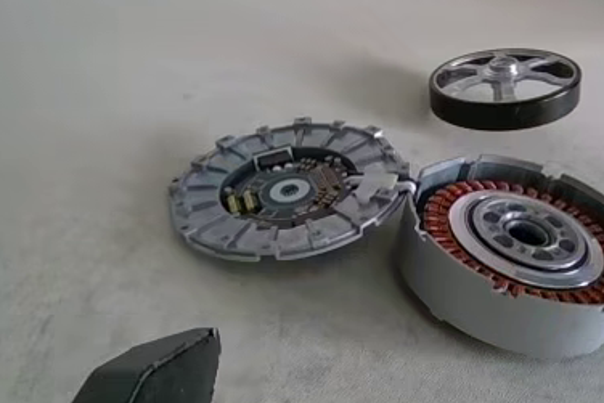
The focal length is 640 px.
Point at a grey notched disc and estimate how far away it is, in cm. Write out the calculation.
Position in the image: (296, 191)
Endpoints: (172, 220), (404, 162)
Apparent size = sqrt((404 - 172)^2 + (220 - 162)^2) = 239 px
True size: about 8.9 cm
Distance = focal length * true size / apparent size = 640 * 8.9 / 239 = 23.8 cm
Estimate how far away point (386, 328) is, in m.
0.211
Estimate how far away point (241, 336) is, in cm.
19.7
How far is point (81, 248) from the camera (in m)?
0.215
